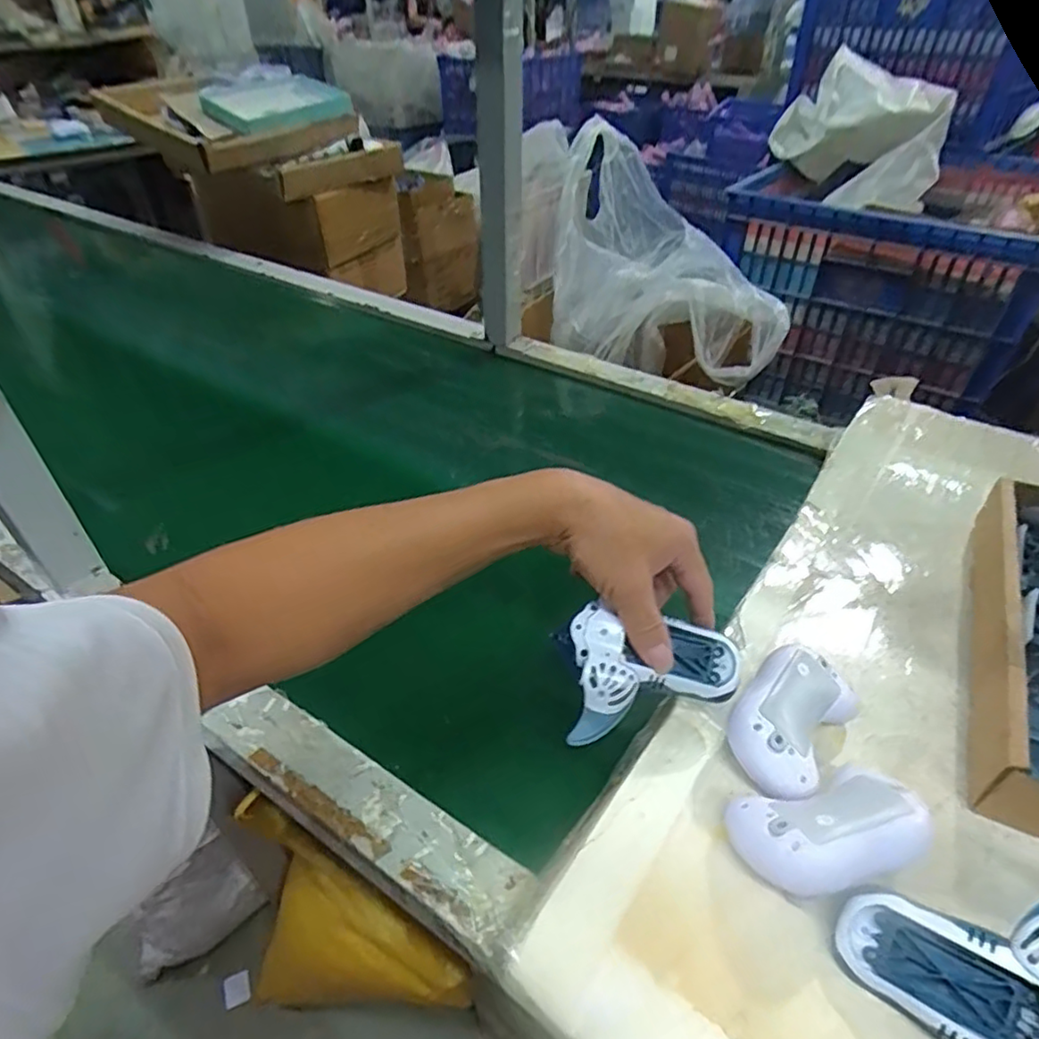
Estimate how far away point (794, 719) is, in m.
0.415
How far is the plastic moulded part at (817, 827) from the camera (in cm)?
37.2
